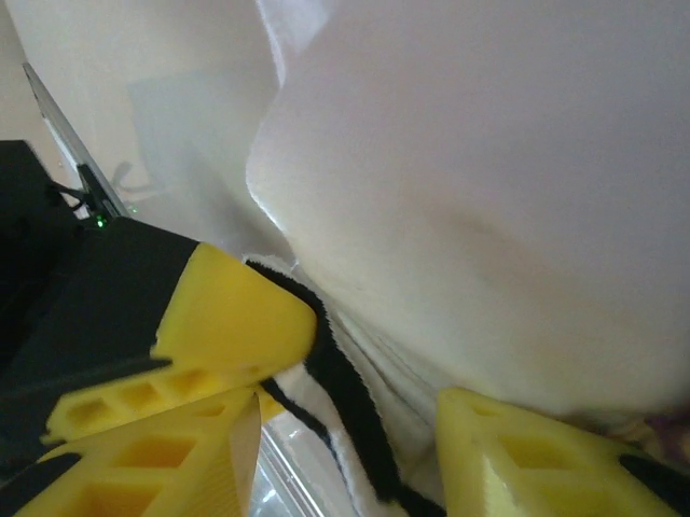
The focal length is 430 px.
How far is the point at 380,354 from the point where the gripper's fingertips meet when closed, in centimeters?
2.6

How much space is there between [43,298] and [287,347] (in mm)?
67

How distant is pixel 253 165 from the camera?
0.13m

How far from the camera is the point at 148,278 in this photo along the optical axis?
0.346 ft

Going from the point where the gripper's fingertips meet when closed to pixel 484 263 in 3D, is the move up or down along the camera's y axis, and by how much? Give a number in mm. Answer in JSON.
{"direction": "up", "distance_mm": 33}

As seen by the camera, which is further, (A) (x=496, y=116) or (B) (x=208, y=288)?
(B) (x=208, y=288)

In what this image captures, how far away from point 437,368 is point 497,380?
0.055 ft

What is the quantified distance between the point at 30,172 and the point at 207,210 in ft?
0.29

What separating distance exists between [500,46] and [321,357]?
8.0 centimetres

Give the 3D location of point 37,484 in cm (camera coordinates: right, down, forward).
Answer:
(-4.1, 3.1, 5.7)

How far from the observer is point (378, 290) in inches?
4.21

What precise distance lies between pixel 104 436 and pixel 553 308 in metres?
0.08

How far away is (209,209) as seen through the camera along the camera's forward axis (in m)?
0.20

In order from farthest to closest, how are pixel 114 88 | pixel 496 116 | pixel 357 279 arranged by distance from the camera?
pixel 114 88
pixel 357 279
pixel 496 116

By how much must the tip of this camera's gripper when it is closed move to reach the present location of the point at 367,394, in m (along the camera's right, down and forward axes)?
(0.005, 0.001, 0.014)

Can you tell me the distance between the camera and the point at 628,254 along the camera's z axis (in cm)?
6.0

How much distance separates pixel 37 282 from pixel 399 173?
103 mm

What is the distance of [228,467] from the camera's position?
71 millimetres

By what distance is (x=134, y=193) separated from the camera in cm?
32.5

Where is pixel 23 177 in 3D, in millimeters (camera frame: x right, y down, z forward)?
(-87, -22, 113)

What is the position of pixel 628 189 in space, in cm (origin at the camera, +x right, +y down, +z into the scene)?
(3.9, -0.9, 5.7)

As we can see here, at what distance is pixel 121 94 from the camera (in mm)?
241

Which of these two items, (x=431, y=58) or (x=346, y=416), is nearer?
(x=431, y=58)

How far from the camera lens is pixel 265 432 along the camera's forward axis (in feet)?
0.93

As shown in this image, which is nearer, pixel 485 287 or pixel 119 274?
pixel 485 287

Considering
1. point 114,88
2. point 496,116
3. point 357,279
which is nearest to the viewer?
point 496,116

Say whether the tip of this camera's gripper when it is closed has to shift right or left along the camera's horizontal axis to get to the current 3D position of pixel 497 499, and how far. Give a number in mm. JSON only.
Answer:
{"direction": "right", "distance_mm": 21}
